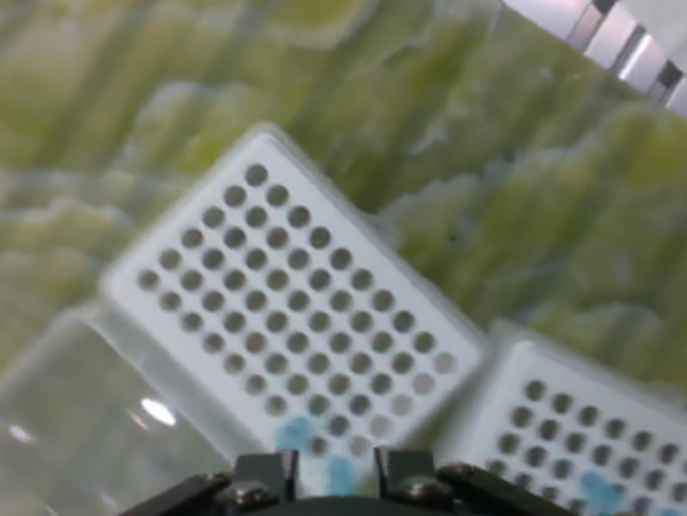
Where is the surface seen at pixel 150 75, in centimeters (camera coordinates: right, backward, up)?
(-7.7, -36.0, 7.3)

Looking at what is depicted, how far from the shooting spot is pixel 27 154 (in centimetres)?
36.1

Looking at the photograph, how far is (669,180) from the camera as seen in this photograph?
370 mm

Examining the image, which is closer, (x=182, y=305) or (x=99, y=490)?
(x=182, y=305)

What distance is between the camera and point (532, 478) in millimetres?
320

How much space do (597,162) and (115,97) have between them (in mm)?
196

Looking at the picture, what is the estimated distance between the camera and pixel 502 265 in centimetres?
37.1

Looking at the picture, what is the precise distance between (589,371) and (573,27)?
0.141 metres

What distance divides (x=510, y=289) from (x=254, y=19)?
0.150m

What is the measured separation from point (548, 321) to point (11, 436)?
0.222 metres

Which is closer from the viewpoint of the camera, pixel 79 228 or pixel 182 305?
pixel 182 305

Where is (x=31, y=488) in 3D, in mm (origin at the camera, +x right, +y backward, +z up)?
(-125, -372, -92)

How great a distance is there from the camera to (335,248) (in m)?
0.312

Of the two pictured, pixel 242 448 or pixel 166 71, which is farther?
pixel 166 71

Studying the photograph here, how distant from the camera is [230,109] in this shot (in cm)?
36.2

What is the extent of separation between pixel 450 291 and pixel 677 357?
0.098m

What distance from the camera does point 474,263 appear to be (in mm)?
370

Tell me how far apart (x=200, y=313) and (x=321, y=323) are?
41mm

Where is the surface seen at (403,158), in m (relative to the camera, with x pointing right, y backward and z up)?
(0.025, -0.366, 0.040)

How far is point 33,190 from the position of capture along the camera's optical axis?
36.3 cm

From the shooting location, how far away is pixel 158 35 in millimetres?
359
